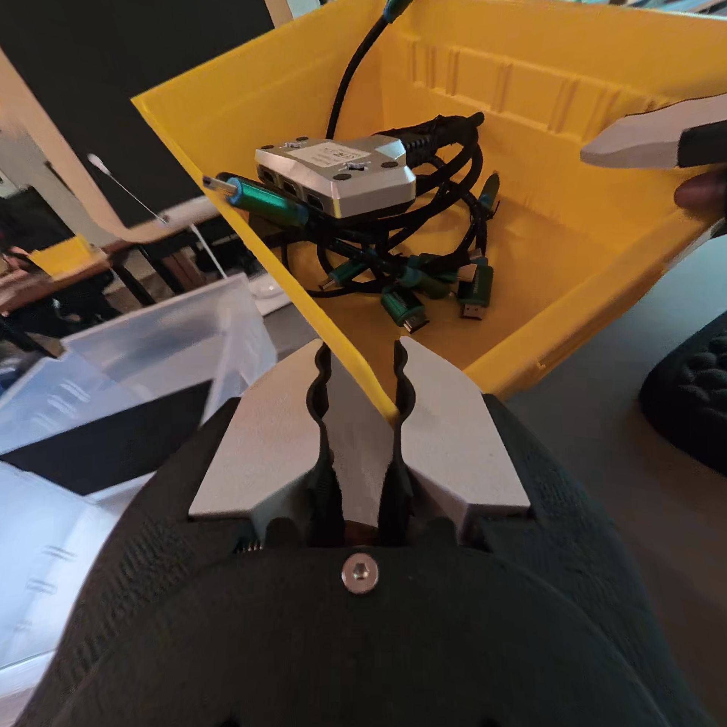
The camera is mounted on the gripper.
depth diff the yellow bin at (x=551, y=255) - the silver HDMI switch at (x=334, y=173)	3.0 inches.
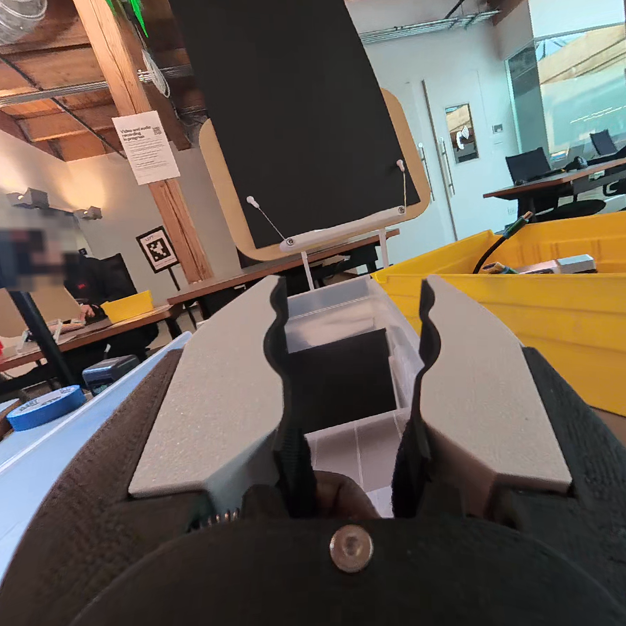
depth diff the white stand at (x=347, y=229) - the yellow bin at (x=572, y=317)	13.4 inches.
